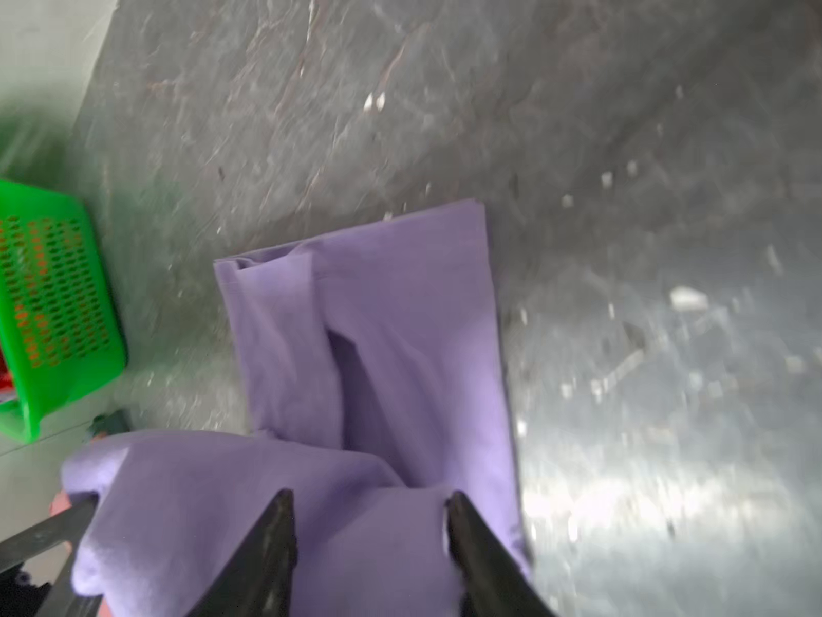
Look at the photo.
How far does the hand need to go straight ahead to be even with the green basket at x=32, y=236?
Estimated 10.6 in.
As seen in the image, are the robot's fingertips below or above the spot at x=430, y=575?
In the image, the robot's fingertips are above the spot at x=430, y=575.
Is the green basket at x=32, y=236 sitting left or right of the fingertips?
The green basket at x=32, y=236? left.
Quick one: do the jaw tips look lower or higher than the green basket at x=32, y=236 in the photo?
In the photo, the jaw tips appear lower than the green basket at x=32, y=236.
